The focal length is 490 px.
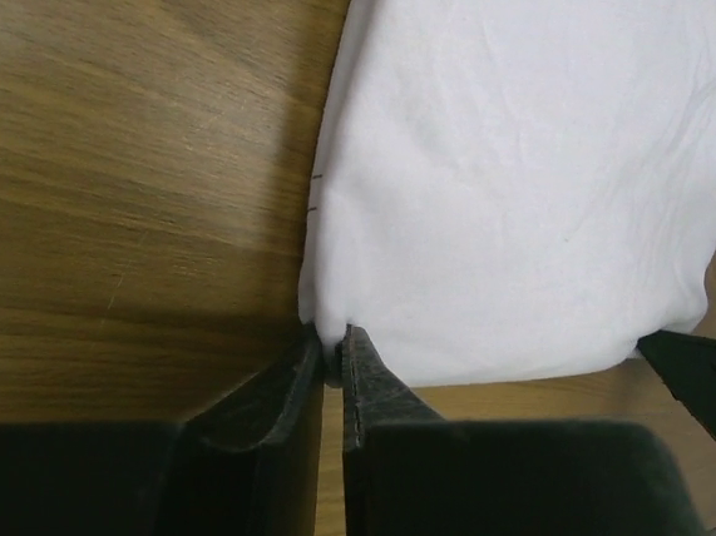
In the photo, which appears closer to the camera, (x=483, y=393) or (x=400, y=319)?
(x=400, y=319)

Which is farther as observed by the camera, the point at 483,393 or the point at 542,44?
the point at 483,393

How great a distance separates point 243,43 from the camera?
4.65 inches

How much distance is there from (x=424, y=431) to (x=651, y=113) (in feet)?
0.740

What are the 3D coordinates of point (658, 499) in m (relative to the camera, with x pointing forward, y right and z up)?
(0.030, 0.019, -0.014)

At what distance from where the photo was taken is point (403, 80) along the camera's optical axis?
0.451ft

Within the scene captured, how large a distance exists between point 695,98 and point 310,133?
19.0 cm

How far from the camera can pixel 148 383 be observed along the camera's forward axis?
12.6cm

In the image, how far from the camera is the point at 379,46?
0.131 metres

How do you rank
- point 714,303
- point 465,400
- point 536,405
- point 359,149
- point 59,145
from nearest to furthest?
point 59,145
point 359,149
point 465,400
point 536,405
point 714,303

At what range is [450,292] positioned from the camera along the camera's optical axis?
0.571 feet

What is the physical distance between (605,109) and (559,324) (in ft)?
0.296

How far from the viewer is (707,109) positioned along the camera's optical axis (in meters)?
0.231

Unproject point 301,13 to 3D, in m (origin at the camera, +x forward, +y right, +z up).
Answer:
(0.124, -0.014, 0.064)

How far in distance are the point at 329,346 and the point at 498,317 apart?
0.079m

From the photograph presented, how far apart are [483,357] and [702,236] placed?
0.533 ft

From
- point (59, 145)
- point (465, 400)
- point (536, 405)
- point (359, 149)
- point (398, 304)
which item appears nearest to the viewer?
point (59, 145)

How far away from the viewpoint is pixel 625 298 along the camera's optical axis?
0.240 m

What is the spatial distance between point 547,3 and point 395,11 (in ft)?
0.206

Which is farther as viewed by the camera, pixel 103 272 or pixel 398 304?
pixel 398 304

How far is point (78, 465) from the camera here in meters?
0.031

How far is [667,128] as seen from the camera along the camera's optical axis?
0.218m

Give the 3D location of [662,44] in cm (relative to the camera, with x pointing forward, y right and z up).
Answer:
(19.8, 12.2, 9.0)
